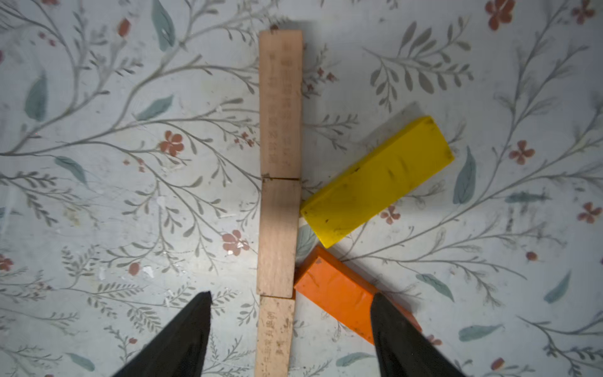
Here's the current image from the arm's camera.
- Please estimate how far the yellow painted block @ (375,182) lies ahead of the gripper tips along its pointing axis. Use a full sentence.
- The fingertips would draw level with the yellow painted block @ (375,182) after a forward move of 52 millimetres.
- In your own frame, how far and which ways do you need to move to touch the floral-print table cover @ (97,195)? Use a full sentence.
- Measured from the fingertips in the gripper frame, the floral-print table cover @ (97,195) lies 138 millimetres left, 14 millimetres up and 67 millimetres forward.
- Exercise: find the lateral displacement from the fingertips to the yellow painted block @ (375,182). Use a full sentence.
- To line the gripper up with the yellow painted block @ (375,182), it needs to move 49 millimetres right.
